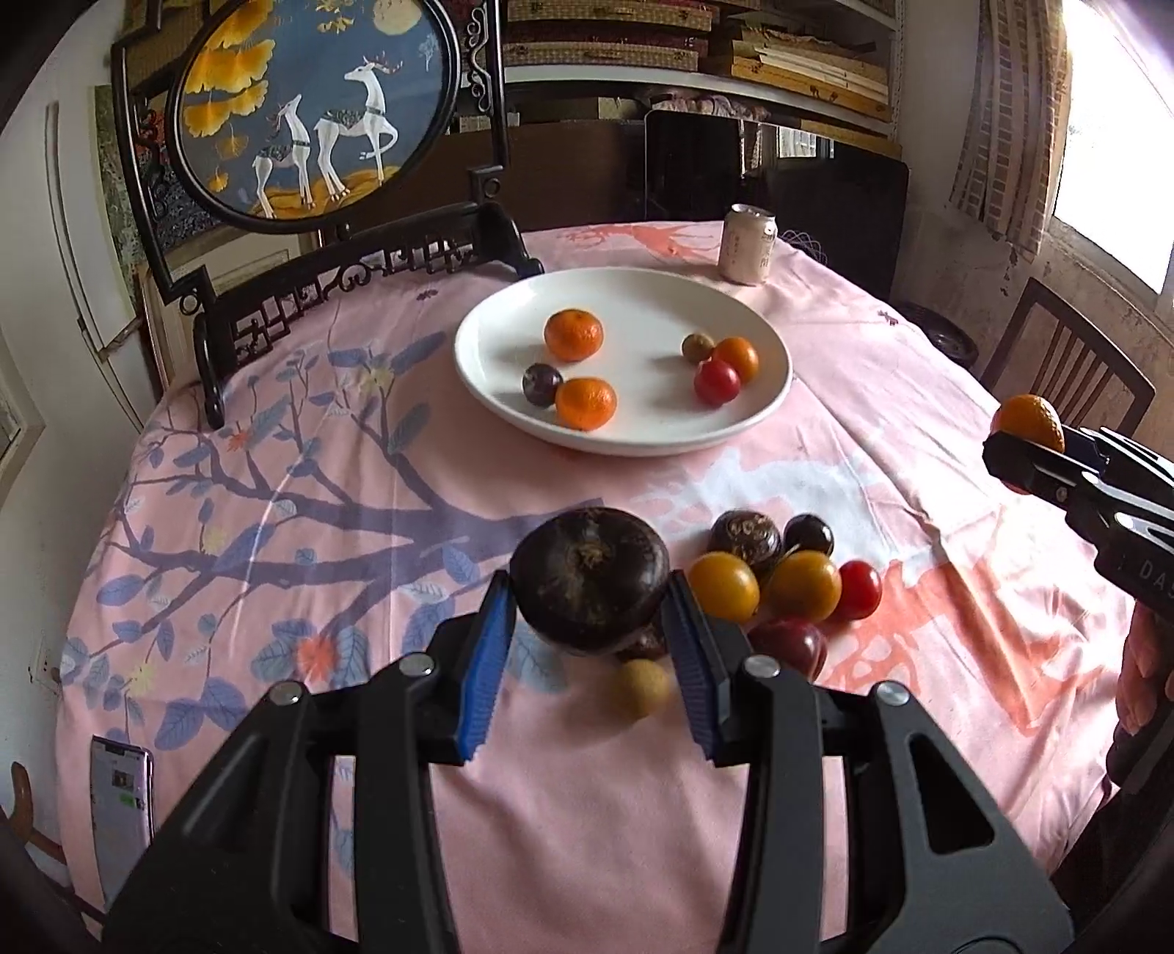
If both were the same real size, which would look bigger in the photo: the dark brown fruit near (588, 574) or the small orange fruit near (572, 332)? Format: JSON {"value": "the dark brown fruit"}
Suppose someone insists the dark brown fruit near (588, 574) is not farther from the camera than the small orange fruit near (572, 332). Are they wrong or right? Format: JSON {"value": "right"}
